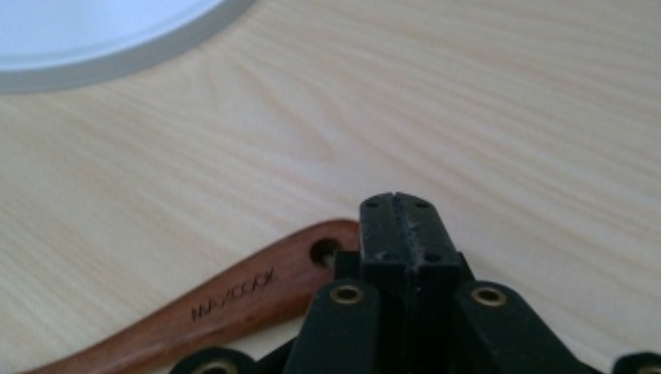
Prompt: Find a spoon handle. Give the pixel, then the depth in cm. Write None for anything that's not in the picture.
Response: (x=138, y=334), 11.7 cm

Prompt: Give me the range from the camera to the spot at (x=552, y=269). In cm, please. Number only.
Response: 13.3

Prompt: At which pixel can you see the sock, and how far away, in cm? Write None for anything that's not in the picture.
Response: None

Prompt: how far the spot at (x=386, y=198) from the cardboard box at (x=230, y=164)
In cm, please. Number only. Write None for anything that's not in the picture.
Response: None

